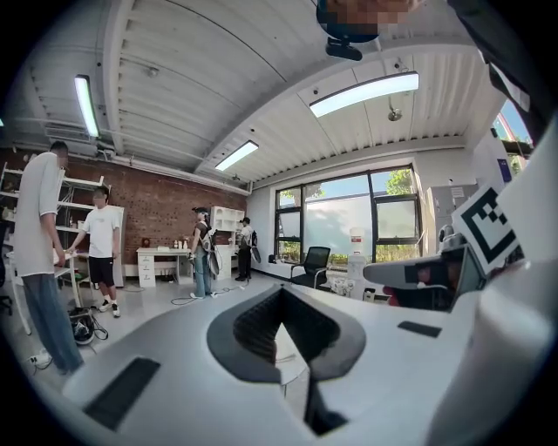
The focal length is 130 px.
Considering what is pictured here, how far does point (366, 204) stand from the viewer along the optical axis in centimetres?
233.0

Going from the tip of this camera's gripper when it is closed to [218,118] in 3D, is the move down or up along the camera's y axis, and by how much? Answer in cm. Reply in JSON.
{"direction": "up", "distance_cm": 155.1}

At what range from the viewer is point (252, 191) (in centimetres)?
415.5

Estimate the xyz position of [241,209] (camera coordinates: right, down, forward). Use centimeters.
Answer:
(-122.4, -38.9, 411.6)

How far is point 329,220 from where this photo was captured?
111.52 inches

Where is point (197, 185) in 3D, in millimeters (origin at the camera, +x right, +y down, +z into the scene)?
(-2155, -955, 3033)

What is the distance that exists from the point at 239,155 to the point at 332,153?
1804 millimetres

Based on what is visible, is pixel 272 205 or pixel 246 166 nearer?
pixel 246 166

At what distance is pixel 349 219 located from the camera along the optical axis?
8.343 ft

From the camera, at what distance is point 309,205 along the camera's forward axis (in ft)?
10.478

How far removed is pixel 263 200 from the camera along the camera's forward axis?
149.55 inches

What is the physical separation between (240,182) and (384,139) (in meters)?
3.847

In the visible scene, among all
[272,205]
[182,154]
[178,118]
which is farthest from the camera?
[272,205]

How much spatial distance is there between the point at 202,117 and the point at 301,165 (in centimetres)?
220.1

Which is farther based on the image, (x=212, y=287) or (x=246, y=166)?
(x=246, y=166)

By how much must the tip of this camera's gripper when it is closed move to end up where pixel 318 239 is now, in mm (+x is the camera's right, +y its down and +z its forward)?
(892, 357, 2844)

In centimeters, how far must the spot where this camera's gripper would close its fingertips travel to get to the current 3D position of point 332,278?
207.5

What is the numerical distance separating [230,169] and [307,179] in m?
1.951

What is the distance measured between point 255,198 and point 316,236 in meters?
2.202

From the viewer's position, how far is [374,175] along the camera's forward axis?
7.401ft

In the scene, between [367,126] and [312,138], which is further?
[312,138]

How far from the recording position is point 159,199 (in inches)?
90.31

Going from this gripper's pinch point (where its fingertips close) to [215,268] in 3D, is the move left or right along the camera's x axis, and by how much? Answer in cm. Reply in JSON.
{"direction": "left", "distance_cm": 115.4}

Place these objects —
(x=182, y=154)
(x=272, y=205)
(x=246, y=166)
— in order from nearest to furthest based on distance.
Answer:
(x=182, y=154) → (x=246, y=166) → (x=272, y=205)

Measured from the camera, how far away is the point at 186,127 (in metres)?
1.551

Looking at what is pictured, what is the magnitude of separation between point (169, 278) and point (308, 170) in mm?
3928

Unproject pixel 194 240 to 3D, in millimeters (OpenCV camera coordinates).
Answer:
(-1315, 301, 1809)
